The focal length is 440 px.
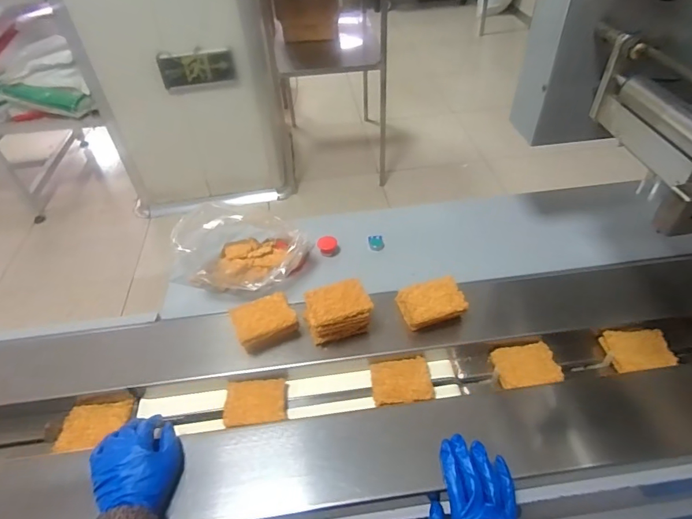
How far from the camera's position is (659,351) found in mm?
684

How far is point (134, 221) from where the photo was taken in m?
2.254

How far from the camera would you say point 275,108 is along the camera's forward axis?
203.6 cm

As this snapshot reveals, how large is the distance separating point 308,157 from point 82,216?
49.98 inches

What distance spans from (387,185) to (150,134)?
1.200 m

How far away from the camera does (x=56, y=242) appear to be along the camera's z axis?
83.56 inches

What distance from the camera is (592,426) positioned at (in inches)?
34.11

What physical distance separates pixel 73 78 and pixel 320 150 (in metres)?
1.346

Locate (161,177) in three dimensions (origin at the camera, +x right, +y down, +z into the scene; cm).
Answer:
(-89.3, -39.6, 214.1)

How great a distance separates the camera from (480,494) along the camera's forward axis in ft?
1.719

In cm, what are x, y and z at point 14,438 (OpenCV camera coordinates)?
(-52.1, 28.2, 69.6)

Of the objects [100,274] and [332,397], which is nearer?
[332,397]

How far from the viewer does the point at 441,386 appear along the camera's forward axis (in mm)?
690

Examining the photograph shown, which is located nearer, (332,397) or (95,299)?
(332,397)

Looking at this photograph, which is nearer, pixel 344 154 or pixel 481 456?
pixel 481 456

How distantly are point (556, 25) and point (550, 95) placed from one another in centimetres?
10.0

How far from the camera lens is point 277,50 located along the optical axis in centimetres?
212.9

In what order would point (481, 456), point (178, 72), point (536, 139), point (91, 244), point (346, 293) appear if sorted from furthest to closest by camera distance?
1. point (91, 244)
2. point (178, 72)
3. point (536, 139)
4. point (346, 293)
5. point (481, 456)

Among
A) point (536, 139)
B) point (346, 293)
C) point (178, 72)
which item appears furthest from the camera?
point (178, 72)

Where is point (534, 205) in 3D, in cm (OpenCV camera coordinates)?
(43.5, -12.5, 102.0)

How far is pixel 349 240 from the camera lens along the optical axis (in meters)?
0.929

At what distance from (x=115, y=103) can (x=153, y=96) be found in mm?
160

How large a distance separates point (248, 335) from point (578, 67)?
0.645m
